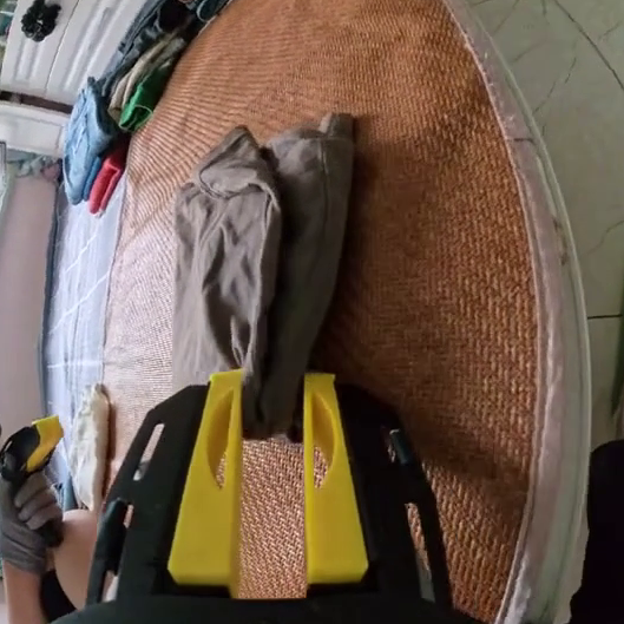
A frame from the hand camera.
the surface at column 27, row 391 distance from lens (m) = 1.466
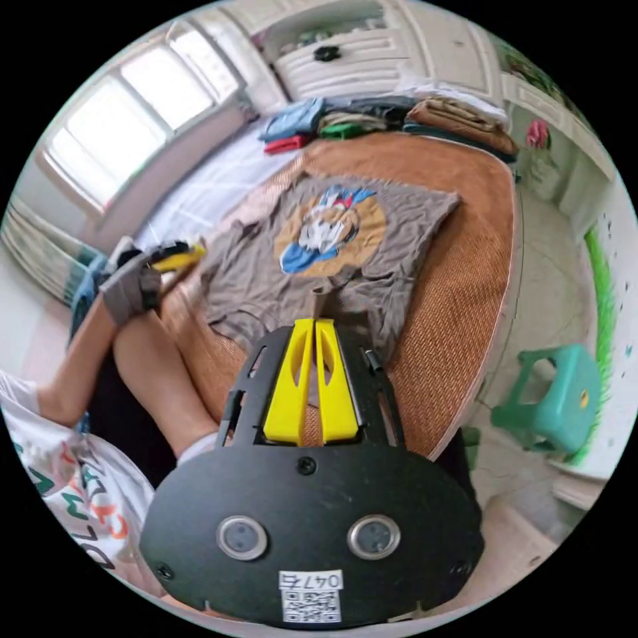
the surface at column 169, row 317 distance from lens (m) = 0.361
